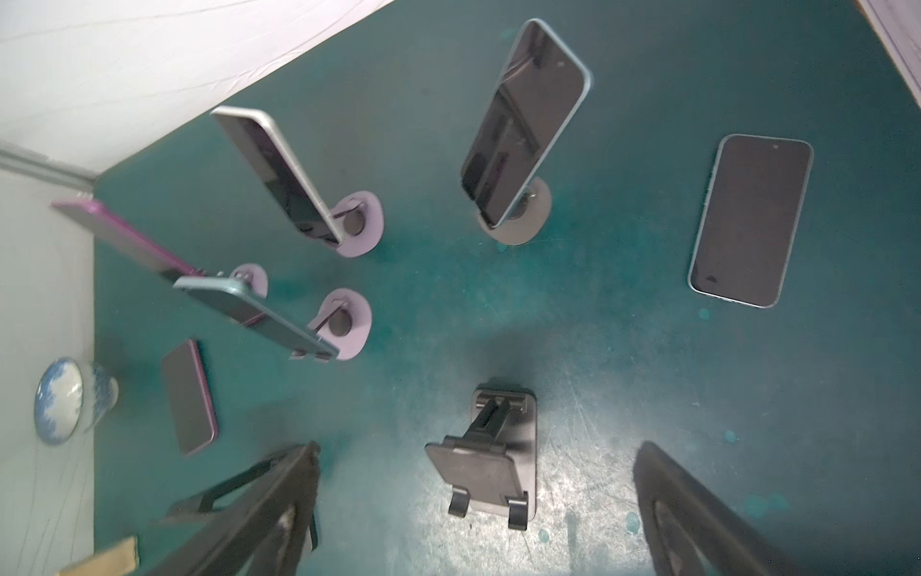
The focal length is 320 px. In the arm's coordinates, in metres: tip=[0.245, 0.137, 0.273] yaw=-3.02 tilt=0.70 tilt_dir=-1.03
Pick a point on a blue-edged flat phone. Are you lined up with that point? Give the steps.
Blue-edged flat phone: at (752, 220)
Spot straight below the gripper: (553, 374)
Gap right in the picture ≈ 0.185 m
Gap up in the picture ≈ 0.139 m
Picture right, in the arm's axes = (cos(yaw), sin(yaw)) = (cos(-3.02), sin(-3.02)) = (-0.993, -0.121)
Picture up, in the arm's axes = (-sin(yaw), cos(yaw)) = (0.121, -0.993)
Move = gap right × picture right + gap up × picture up = 0.185 × (-0.993, -0.121) + 0.139 × (0.121, -0.993) = (-0.167, -0.160) m
Goal = tip + move = (0.245, 0.137) + (-0.167, -0.160) = (0.078, -0.023) m
Length of the move = √((-0.167)² + (-0.160)²) = 0.231 m
Lined up (within 0.02 m)? 0.231 ≥ 0.02, so no
